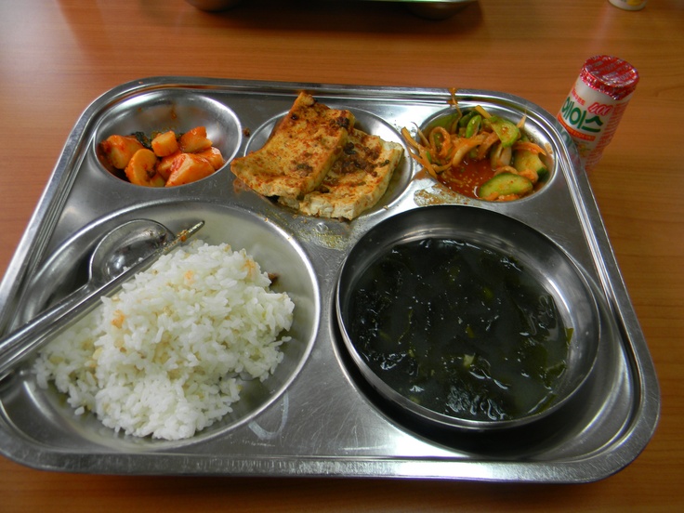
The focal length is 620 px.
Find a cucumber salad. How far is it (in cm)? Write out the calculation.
Pixel: (480, 154)
Edge pixels: (401, 132), (548, 173)
Span in the image = sqrt((548 - 401)^2 + (173 - 132)^2) = 153 px
Real span: about 9.5 cm
Depth = focal length * real span / span in the image = 620 * 9.5 / 153 = 38.5 cm
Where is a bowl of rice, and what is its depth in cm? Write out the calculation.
Pixel: (177, 331)
Edge pixels: (35, 398), (311, 272)
Span in the image = sqrt((311 - 35)^2 + (398 - 272)^2) = 303 px
Real span: about 14.5 cm
Depth = focal length * real span / span in the image = 620 * 14.5 / 303 = 29.7 cm
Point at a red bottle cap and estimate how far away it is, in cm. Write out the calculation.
Pixel: (610, 75)
Edge pixels: (582, 67), (637, 83)
Span in the image = sqrt((637 - 582)^2 + (83 - 67)^2) = 57 px
Real span: about 3.2 cm
Depth = focal length * real span / span in the image = 620 * 3.2 / 57 = 34.8 cm
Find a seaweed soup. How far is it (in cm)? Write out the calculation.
Pixel: (460, 329)
Edge pixels: (358, 282), (560, 377)
Span in the image = sqrt((560 - 358)^2 + (377 - 282)^2) = 223 px
Real span: about 10.8 cm
Depth = focal length * real span / span in the image = 620 * 10.8 / 223 = 30.0 cm
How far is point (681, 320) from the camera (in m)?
0.322
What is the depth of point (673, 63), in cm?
48.5
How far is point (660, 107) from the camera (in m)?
0.443
